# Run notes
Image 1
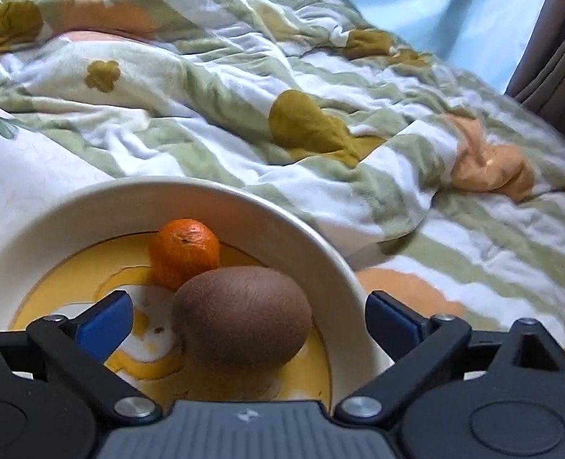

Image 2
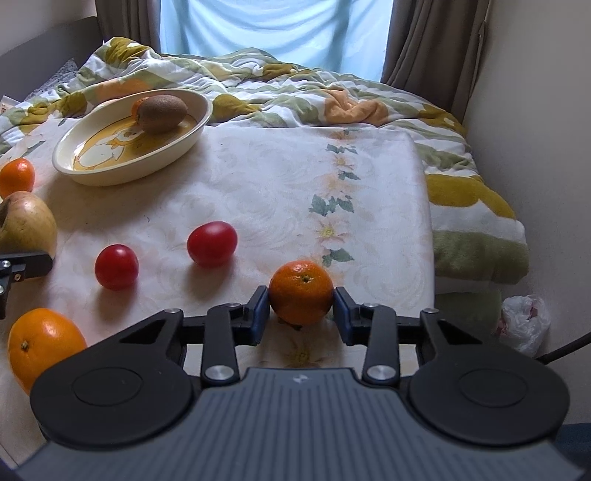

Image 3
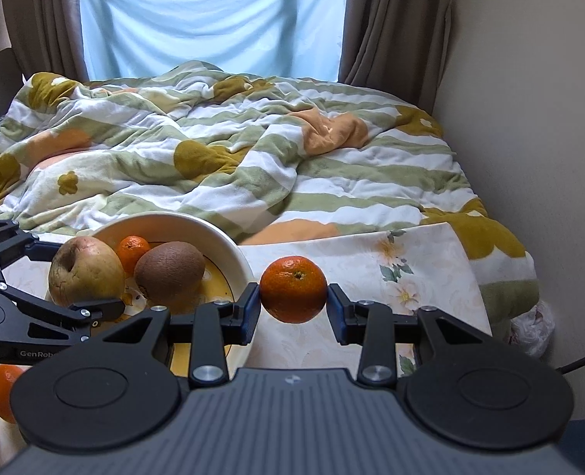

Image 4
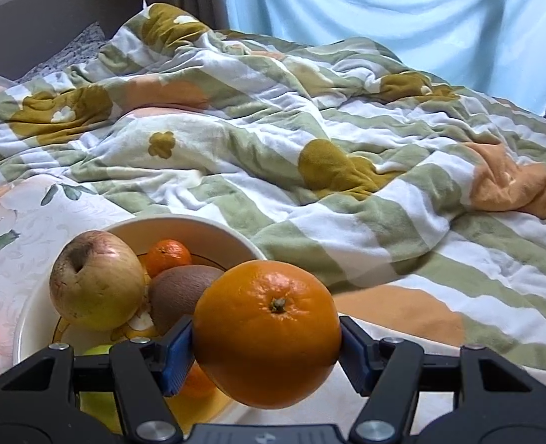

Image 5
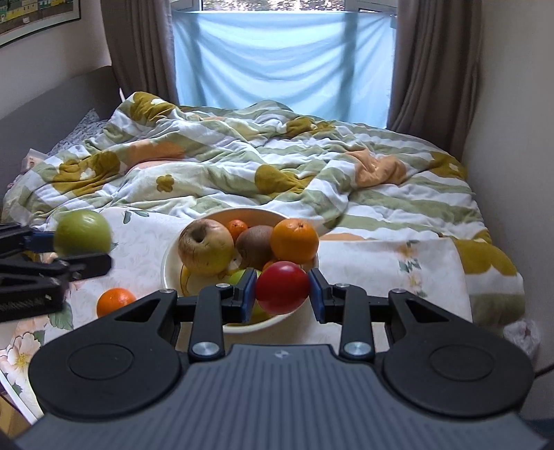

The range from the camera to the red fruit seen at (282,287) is 13 cm.
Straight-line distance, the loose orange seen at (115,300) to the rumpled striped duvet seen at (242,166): 60 cm.
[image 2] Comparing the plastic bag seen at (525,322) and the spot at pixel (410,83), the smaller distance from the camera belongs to the plastic bag seen at (525,322).
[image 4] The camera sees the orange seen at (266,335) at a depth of 11 cm.
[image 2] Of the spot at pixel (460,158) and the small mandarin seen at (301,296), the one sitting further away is the spot at pixel (460,158).
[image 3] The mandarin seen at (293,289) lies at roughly 13 cm from the camera.
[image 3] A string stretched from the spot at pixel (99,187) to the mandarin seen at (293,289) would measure 64 cm.
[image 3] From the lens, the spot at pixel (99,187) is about 56 cm away.
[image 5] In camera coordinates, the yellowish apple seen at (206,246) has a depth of 29 cm.
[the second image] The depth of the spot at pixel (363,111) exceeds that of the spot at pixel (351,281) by 57 cm.
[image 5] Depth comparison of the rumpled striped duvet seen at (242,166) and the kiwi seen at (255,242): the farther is the rumpled striped duvet.
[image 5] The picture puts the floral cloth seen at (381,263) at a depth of 34 cm.
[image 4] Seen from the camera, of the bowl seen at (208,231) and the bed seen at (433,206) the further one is the bed.
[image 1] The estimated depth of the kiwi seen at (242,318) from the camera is 15 cm.
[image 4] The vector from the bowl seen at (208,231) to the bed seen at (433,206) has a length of 40 cm.
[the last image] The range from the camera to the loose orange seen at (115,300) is 24 cm.
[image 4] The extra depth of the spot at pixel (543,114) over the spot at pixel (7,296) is 73 cm.
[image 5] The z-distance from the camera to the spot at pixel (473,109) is 90 cm.
